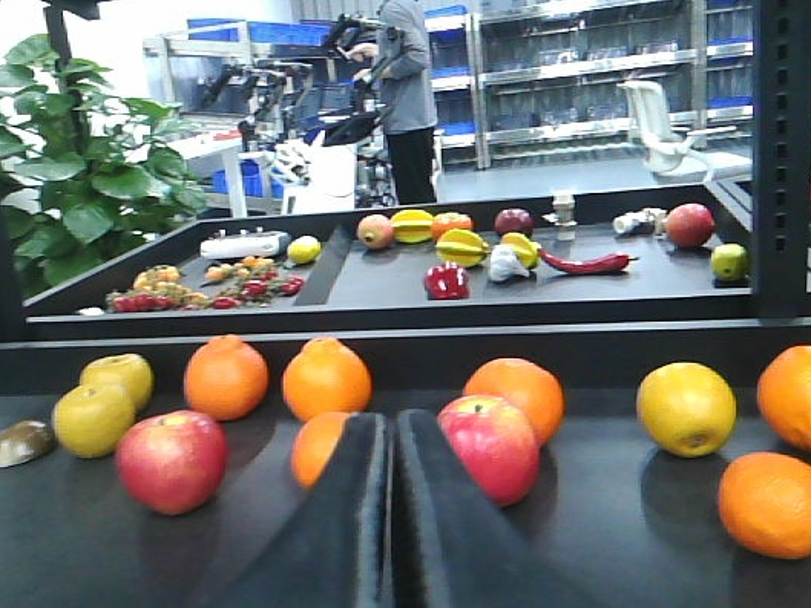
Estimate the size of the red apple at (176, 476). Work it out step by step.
Physical span ≈ 8.8 cm
Edge pixels: (162, 416), (185, 511)
Span in pixels = √((185 - 162)² + (511 - 416)²) = 98 px
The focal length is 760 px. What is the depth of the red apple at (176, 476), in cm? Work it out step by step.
Distance = focal length · physical span / span in pixels = 760 · 8.8 / 98 = 68.2 cm
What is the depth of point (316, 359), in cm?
80.9
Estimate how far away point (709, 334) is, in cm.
80.9
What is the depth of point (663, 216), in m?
1.45
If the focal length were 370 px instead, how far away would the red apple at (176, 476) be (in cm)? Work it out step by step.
Distance = focal length · physical span / span in pixels = 370 · 8.8 / 98 = 33.2 cm
